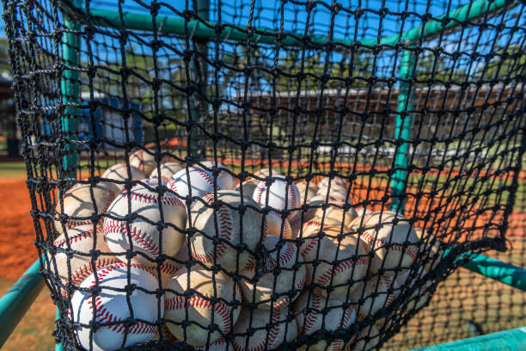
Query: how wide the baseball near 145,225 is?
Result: It measures about 2.9 inches.
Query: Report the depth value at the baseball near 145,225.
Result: 12.7 inches.
